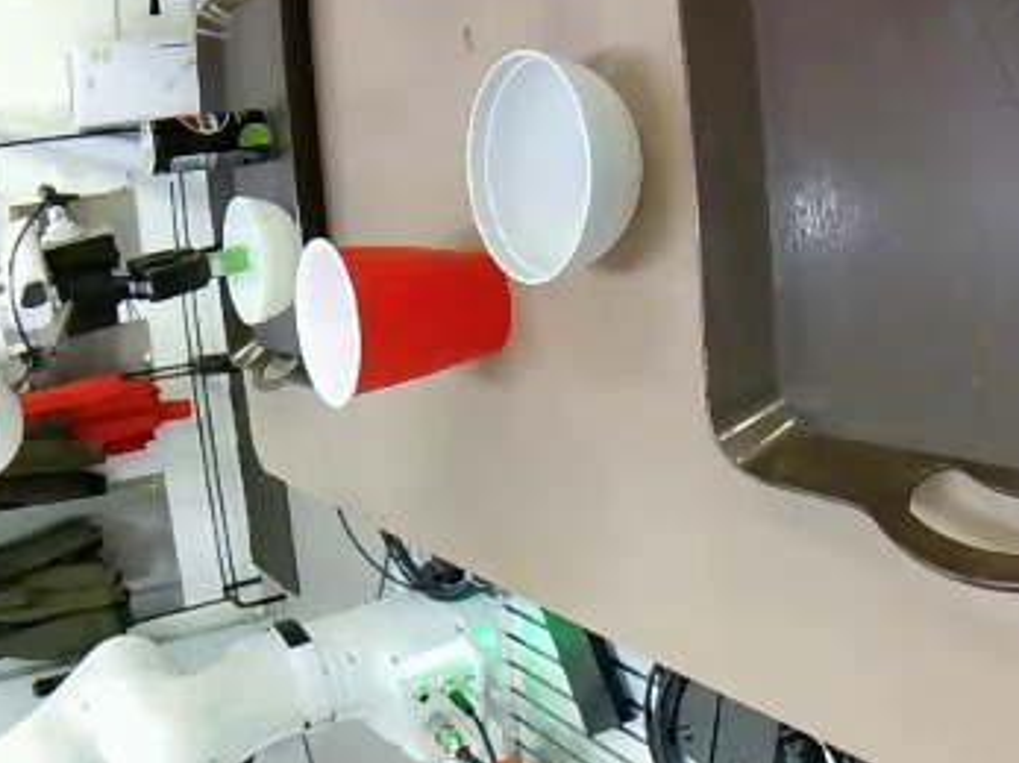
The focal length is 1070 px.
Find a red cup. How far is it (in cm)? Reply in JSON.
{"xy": [389, 312], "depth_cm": 57.1}
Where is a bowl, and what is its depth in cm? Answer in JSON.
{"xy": [556, 165], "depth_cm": 53.9}
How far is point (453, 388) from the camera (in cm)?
71.3
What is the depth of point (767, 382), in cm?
43.6
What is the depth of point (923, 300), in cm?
36.0
